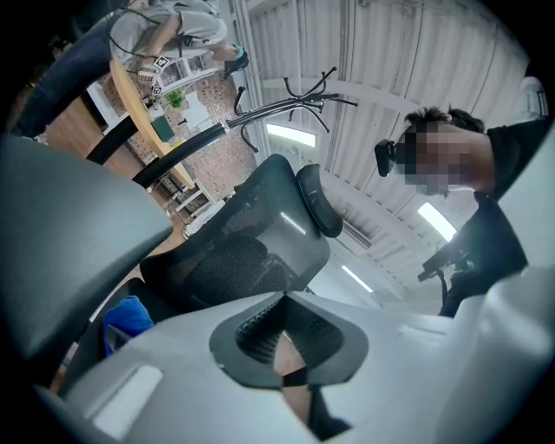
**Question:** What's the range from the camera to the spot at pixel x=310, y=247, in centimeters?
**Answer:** about 52 centimeters

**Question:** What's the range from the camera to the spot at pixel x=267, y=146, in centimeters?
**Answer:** about 282 centimeters

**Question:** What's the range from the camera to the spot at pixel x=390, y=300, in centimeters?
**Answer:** about 285 centimeters

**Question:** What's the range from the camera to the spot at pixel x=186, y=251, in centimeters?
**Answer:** about 24 centimeters

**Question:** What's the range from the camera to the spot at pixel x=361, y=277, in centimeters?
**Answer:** about 336 centimeters

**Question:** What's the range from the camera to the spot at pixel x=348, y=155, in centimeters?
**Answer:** about 192 centimeters

